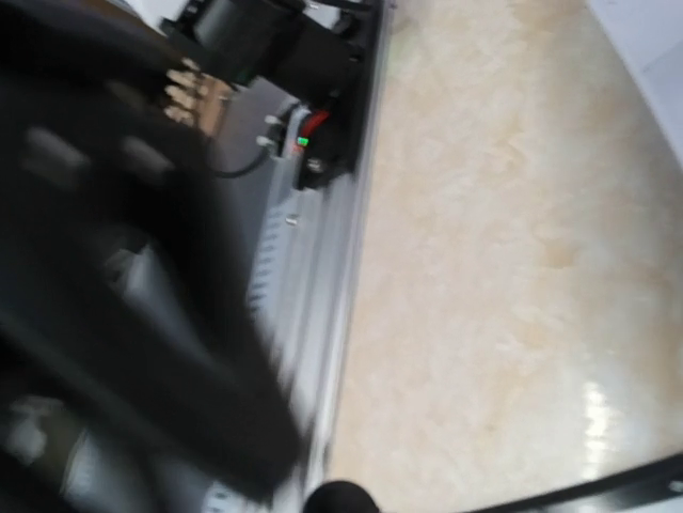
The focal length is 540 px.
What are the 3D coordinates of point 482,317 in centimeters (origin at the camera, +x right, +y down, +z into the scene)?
(6.8, 2.8, 24.8)

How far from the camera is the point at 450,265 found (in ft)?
0.910

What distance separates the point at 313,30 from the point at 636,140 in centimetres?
27.0

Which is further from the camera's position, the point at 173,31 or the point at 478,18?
the point at 173,31

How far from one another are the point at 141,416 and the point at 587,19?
289 millimetres

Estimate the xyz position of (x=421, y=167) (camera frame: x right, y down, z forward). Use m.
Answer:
(0.052, -0.055, 0.329)

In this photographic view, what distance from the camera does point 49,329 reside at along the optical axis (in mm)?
64

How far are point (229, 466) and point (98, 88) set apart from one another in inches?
2.79

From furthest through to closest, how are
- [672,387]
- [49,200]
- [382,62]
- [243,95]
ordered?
1. [243,95]
2. [382,62]
3. [672,387]
4. [49,200]

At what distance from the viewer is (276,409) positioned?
8.1 centimetres

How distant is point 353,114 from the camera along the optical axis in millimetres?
403

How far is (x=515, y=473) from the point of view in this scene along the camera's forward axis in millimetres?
203

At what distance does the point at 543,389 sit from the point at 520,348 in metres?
0.022

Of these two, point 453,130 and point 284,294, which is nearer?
point 453,130

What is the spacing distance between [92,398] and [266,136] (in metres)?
0.486

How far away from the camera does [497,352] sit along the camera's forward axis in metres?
0.234

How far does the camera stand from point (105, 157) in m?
0.090

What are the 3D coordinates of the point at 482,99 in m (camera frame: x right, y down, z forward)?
(0.086, -0.092, 0.306)

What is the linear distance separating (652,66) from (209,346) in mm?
231

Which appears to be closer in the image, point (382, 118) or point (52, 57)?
point (52, 57)

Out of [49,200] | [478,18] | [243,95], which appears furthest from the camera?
[243,95]

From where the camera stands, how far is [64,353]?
65mm

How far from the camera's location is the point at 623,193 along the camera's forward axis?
0.210 meters
